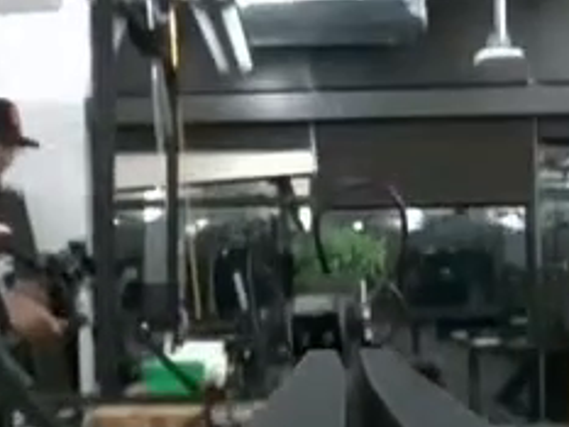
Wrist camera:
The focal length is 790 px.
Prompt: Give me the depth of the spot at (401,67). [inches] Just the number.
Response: 182.9

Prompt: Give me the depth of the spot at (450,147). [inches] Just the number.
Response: 179.5

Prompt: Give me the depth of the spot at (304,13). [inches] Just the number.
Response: 173.9

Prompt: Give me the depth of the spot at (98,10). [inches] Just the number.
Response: 160.8

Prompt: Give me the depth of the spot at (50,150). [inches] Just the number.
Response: 161.8

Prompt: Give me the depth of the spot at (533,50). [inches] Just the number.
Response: 181.7

